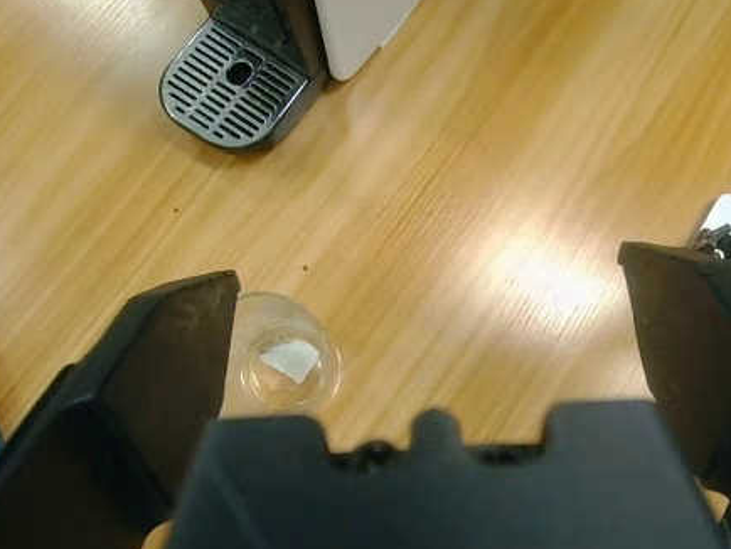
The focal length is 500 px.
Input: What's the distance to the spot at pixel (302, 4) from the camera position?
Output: 300 mm
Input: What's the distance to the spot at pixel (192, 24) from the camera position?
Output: 404 mm
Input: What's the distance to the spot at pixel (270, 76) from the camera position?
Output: 362 mm
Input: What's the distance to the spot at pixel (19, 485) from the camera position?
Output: 67 mm
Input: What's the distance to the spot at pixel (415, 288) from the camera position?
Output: 347 mm
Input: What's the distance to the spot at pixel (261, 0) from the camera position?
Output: 302 mm
